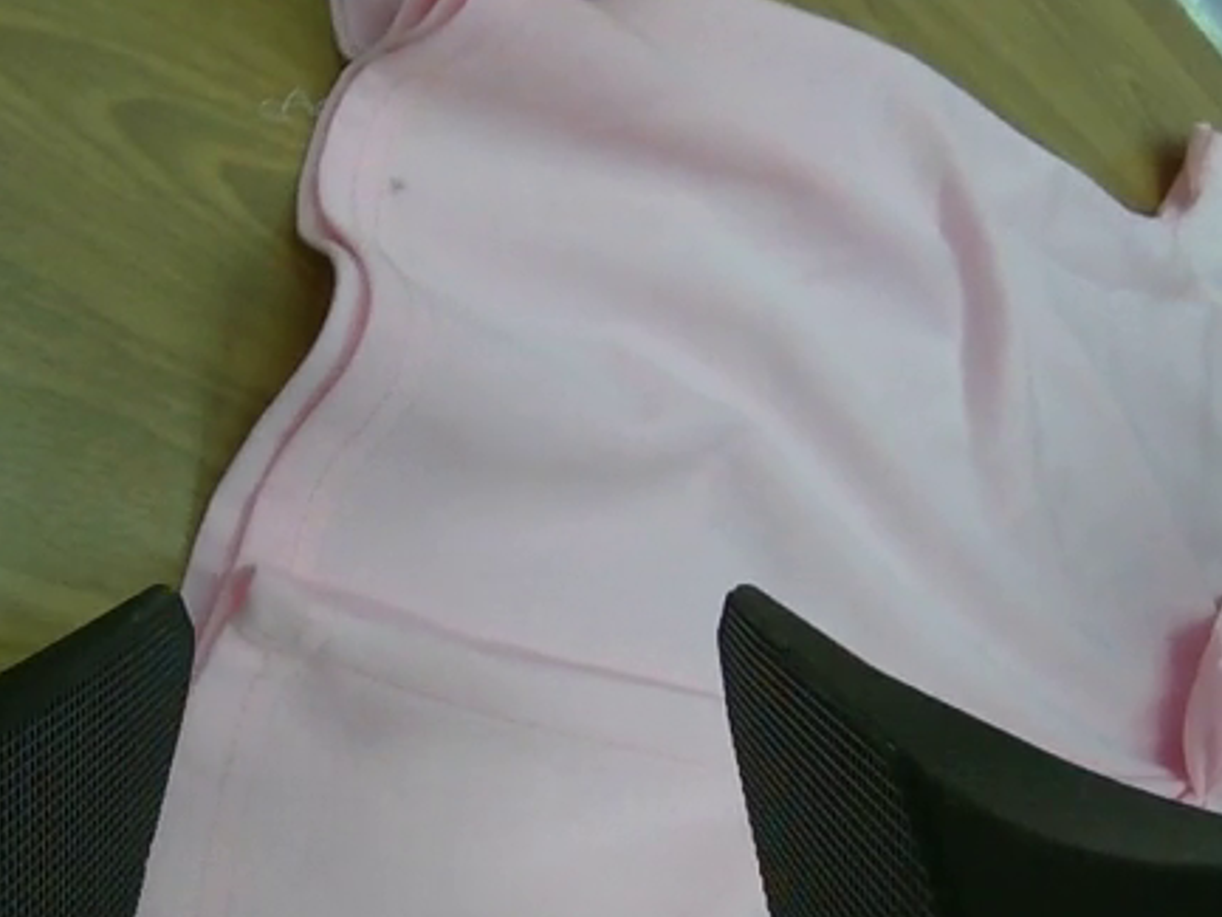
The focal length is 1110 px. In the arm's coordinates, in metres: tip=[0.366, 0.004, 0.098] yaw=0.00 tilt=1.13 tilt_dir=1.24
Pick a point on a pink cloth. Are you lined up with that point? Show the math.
Pink cloth: at (709, 306)
Going straight down, the gripper lands at: (227, 622)
Gap right in the image ~ 0.132 m
Gap up in the image ~ 0.087 m
Image right, in the arm's axes = (cos(yaw), sin(yaw)) = (cos(0.00), sin(0.00)) = (1.000, 0.000)
Image up, in the arm's axes = (-sin(yaw), cos(yaw)) = (0.000, 1.000)
Move = gap right * image right + gap up * image up = 0.132 * (1.000, 0.000) + 0.087 * (0.000, 1.000) = (0.132, 0.087) m
Target = tip + move = (0.366, 0.004) + (0.132, 0.087) = (0.498, 0.091) m
Length of the move = sqrt(0.132**2 + 0.087**2) = 0.158 m
Lined up (within 0.02 m)? 0.158 >= 0.02, so no
